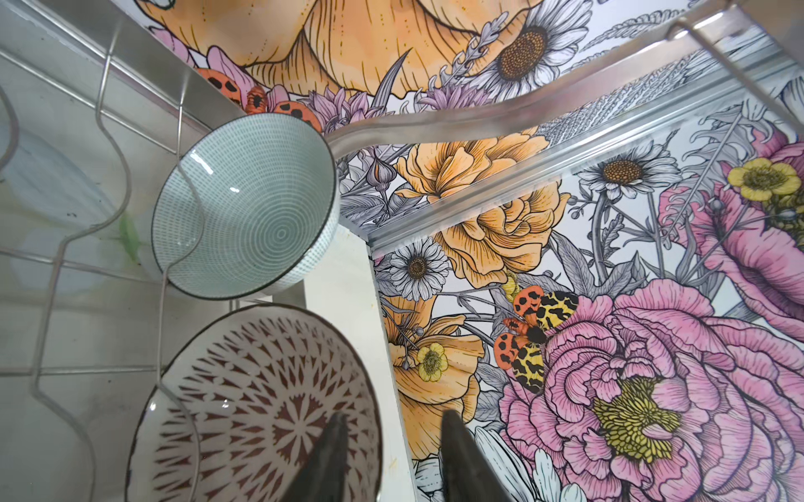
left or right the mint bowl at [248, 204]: left
